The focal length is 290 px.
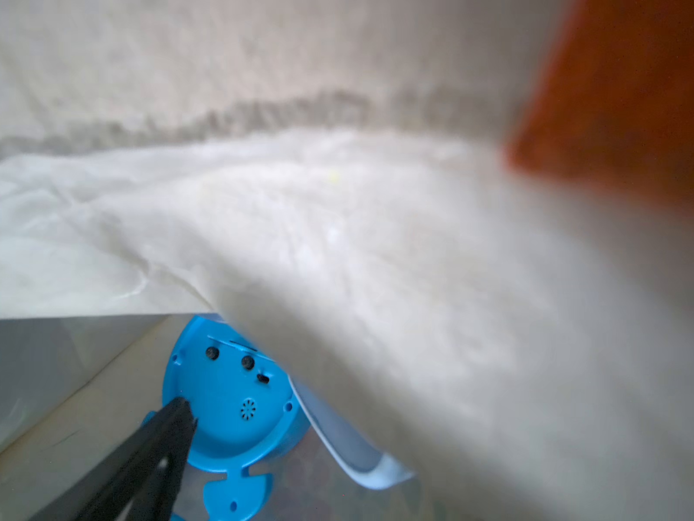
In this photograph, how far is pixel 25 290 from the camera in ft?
0.208

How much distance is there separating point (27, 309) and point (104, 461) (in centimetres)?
4.1

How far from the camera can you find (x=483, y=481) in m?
0.067

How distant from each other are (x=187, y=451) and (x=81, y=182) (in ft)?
0.273

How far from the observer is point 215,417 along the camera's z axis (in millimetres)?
177

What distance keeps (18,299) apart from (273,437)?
13.5cm

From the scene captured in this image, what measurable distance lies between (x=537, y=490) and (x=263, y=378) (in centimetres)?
14.7

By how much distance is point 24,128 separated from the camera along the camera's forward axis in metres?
0.044

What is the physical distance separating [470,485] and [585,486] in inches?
0.83

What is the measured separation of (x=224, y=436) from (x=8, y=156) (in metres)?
0.173

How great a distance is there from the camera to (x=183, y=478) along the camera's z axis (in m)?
0.177

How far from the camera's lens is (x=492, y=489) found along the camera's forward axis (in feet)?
0.219

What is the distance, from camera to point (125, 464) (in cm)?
6.4

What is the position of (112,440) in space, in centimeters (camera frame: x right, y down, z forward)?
(-16.5, 11.8, 19.5)

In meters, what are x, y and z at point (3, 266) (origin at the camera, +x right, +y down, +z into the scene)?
(-0.073, 0.001, 0.056)

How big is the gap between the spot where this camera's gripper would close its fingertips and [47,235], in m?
0.086

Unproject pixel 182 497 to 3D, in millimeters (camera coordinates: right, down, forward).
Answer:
(-101, 135, 174)

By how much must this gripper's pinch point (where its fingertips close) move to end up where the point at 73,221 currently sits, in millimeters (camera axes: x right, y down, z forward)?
(-48, -56, -41)

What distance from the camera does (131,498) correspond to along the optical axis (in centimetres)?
6.6

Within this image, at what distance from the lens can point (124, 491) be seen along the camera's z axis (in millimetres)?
63
